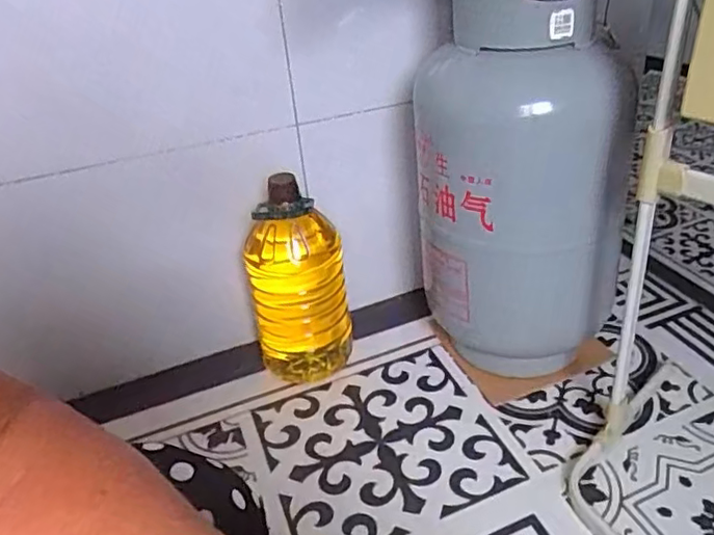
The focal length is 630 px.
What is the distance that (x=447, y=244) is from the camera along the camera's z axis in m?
0.909

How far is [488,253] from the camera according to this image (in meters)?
0.869

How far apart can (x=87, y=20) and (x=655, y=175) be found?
2.493ft

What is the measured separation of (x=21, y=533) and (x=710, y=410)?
0.952m

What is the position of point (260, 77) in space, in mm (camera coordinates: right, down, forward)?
(-142, -282, 917)

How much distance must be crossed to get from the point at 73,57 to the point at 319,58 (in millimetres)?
357

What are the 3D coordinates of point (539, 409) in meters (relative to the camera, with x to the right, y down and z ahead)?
(0.286, 0.220, 0.976)

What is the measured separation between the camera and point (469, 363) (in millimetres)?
1070

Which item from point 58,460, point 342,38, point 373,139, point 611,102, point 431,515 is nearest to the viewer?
point 58,460

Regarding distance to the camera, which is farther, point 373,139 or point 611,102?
point 373,139

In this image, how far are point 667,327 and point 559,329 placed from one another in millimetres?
308

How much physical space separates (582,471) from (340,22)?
0.751 meters

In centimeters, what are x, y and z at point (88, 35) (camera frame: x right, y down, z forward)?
(-36.9, -32.2, 86.8)

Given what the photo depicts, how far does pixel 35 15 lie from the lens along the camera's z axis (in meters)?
0.836

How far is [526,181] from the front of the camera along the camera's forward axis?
78.1 centimetres

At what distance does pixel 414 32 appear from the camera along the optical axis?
873 millimetres

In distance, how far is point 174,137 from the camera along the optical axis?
0.941 meters

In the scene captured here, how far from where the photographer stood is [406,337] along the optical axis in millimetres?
1162

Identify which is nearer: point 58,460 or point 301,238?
point 58,460

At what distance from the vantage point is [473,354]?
3.476 ft

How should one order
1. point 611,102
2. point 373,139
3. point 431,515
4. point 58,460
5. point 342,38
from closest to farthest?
point 58,460
point 611,102
point 431,515
point 342,38
point 373,139

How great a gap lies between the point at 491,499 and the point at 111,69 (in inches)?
31.40

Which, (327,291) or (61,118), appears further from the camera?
(327,291)
